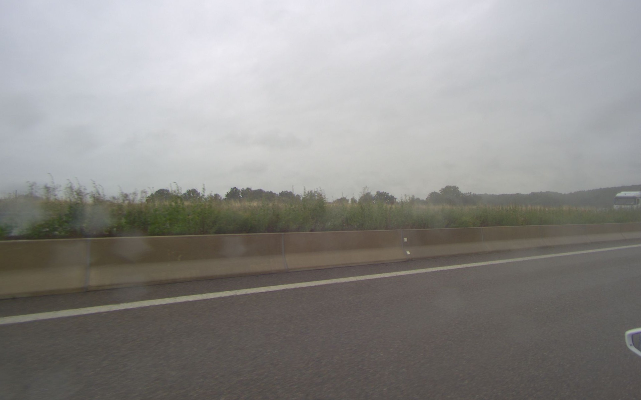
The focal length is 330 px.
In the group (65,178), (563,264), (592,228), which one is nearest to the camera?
(65,178)

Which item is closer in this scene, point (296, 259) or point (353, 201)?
point (296, 259)

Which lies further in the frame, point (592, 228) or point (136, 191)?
point (592, 228)

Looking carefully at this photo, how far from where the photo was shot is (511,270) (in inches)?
290

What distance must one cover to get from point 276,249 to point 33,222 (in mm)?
4492

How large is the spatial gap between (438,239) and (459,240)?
33.5 inches

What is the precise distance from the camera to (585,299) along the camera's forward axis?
5300 millimetres

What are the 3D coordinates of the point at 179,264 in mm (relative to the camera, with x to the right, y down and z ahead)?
(-2666, 1103, 6112)

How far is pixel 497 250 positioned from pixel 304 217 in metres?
6.59

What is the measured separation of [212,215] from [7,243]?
3.21 meters

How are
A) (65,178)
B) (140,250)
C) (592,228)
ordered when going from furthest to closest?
(592,228), (65,178), (140,250)

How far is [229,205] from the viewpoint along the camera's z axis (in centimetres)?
750

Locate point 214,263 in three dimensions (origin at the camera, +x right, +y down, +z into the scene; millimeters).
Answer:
(-2124, 1148, 6456)

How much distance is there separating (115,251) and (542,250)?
11726 millimetres

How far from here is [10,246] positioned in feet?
16.5

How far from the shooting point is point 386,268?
7.52m

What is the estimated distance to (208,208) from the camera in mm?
7336

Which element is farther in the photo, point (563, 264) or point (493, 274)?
point (563, 264)

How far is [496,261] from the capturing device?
28.3 feet

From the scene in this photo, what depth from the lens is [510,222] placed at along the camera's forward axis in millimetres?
12274

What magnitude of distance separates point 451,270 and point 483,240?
13.6 feet

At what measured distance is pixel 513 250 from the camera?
417 inches

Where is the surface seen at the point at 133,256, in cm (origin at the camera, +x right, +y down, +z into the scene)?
(-332, 92, 578)
